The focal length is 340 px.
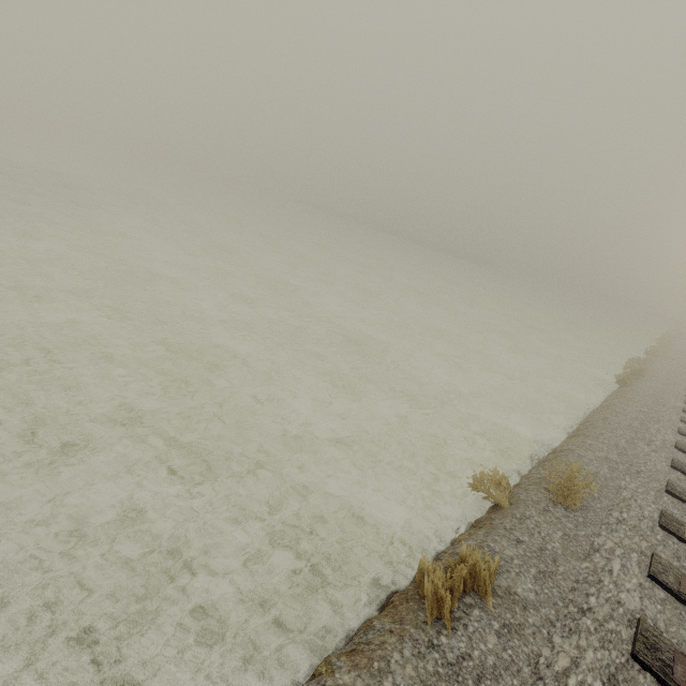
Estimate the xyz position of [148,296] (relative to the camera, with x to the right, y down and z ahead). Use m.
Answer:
(-5.94, -1.42, 10.48)

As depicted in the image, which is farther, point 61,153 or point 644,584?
point 61,153

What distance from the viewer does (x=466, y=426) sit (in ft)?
29.2

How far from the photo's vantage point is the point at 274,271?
56.8ft

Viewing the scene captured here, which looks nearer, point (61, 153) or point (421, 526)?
point (421, 526)

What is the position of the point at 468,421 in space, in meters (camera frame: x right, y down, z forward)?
(3.36, 2.10, 9.14)

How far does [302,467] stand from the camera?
5.98 metres

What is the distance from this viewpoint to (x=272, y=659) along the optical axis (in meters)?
3.42

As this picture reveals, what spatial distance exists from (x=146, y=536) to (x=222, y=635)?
4.90 ft

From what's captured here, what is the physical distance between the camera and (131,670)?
315 cm

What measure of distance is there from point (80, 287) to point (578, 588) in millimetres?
12317

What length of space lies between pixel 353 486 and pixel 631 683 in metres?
3.79

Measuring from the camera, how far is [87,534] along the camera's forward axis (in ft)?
13.3

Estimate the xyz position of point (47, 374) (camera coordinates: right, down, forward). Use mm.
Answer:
(-5401, 578, 6273)

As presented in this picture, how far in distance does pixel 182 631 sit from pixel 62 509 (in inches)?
85.0

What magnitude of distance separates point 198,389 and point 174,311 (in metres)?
4.06

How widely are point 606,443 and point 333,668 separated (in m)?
7.75

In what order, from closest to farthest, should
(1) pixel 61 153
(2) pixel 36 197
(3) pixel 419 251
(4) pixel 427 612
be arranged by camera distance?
1. (4) pixel 427 612
2. (2) pixel 36 197
3. (1) pixel 61 153
4. (3) pixel 419 251

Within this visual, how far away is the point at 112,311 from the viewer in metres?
9.01

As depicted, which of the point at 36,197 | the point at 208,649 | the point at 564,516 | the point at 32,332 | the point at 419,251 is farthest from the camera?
the point at 419,251

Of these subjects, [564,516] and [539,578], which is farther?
[564,516]

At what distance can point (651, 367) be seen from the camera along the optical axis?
17703mm
